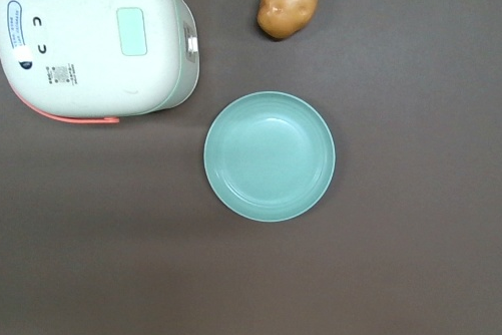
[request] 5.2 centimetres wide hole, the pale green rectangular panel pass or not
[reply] yes
